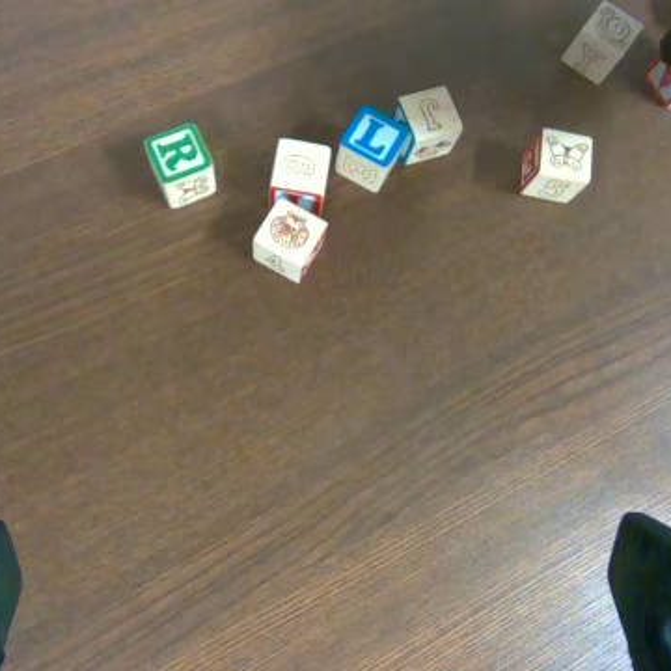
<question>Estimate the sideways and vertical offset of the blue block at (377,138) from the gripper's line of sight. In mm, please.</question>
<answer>right by 33, up by 22</answer>
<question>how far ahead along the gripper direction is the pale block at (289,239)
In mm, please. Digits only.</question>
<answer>241</answer>
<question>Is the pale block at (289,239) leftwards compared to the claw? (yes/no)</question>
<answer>yes</answer>
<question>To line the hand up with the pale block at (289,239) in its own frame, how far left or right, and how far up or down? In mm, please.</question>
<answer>left by 15, down by 23</answer>
